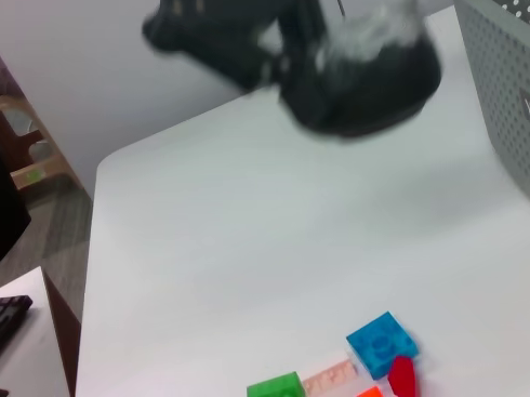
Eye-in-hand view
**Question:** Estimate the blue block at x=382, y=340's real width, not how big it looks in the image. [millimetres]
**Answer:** 31 millimetres

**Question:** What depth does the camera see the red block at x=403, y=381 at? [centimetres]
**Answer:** 35.9 centimetres

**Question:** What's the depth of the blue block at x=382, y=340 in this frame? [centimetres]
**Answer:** 39.1 centimetres

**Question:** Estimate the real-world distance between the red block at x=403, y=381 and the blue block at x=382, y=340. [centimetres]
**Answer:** 3.5 centimetres

